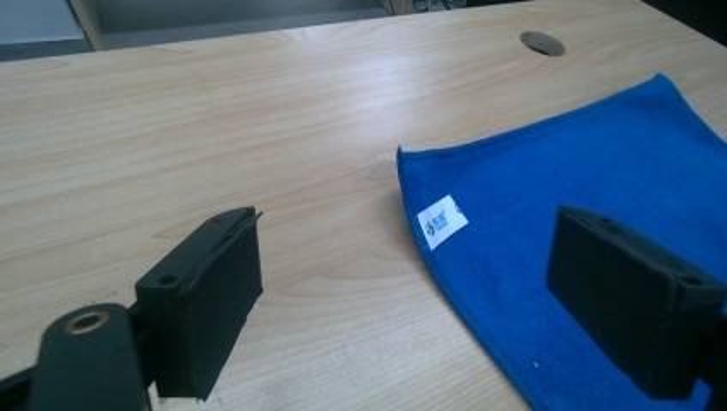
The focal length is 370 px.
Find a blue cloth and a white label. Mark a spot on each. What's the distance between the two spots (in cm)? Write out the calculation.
Blue cloth: at (583, 172), depth ≈ 26.9 cm
White label: at (443, 221), depth ≈ 21.5 cm
Offset in the image plane ≈ 11.9 cm
Depth offset = 26.9 - 21.5 = 5.4 cm
Distance = sqrt(offset in the image plane^2 + depth offset^2) = sqrt(11.9^2 + 5.4^2) = 13.1 cm
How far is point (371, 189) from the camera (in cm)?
23.3
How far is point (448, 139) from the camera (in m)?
0.272
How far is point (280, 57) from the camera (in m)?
0.306
